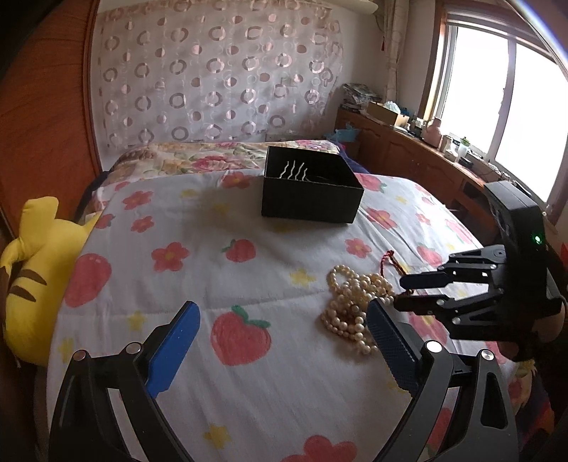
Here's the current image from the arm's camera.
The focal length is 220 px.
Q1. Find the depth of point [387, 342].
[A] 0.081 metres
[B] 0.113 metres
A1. A

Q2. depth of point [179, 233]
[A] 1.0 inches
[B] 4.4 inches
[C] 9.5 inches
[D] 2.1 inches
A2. C

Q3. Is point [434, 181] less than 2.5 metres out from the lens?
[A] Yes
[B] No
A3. A

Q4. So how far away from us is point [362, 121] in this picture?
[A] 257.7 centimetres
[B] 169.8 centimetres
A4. B

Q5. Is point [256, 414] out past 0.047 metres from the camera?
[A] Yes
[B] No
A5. A

